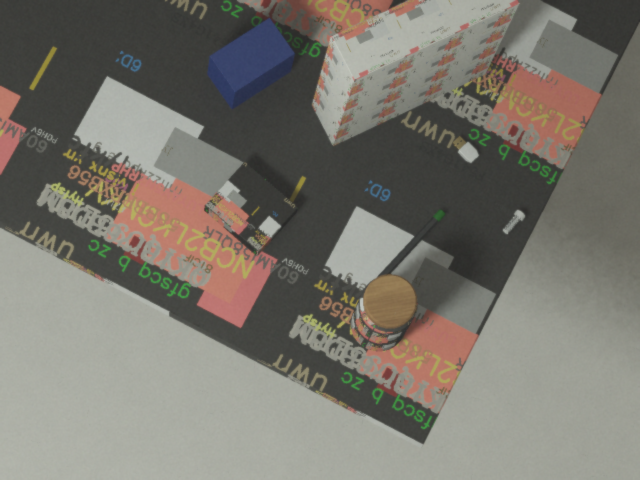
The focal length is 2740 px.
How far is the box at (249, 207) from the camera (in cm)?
319.7
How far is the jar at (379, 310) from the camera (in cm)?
308.2
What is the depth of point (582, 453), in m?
3.918
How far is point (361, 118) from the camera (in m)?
3.131
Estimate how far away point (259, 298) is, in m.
3.153
